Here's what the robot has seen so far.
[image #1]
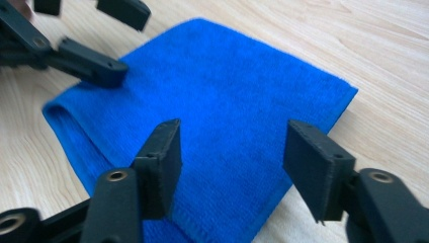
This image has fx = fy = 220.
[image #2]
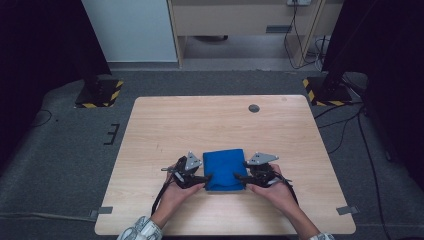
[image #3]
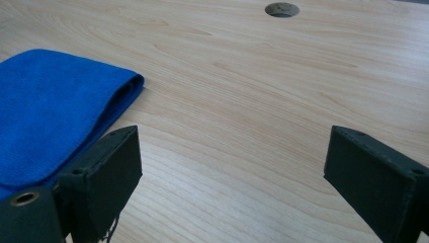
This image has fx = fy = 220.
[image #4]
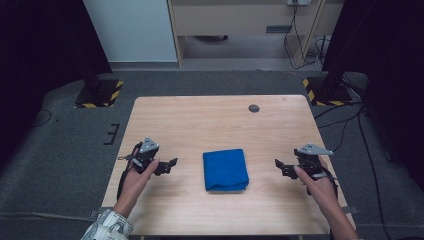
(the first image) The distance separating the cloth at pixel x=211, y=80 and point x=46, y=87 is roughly 5.9 inches.
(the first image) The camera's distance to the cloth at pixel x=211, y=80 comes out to 6.1 inches.
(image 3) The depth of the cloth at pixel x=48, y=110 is 7.9 inches.
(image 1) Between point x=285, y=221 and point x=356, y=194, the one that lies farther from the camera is point x=285, y=221.
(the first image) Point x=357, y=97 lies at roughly 6.4 inches from the camera.
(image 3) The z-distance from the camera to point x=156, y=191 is 6.4 inches.
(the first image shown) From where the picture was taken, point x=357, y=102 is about 6.3 inches away.
